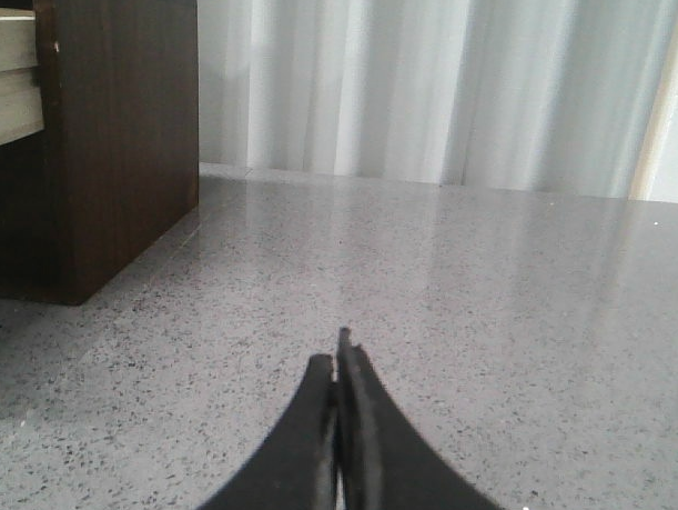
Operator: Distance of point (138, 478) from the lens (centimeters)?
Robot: Point (138, 478) sits about 22.9 cm away.
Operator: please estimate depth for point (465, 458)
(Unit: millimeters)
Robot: Point (465, 458) sits about 257 mm away.
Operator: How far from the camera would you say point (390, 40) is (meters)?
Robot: Point (390, 40) sits about 0.703 m away.
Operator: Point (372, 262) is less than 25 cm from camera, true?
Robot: No
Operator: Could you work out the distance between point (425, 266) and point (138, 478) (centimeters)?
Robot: About 30.4 cm apart.
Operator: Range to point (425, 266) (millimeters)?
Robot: 474 mm from the camera.
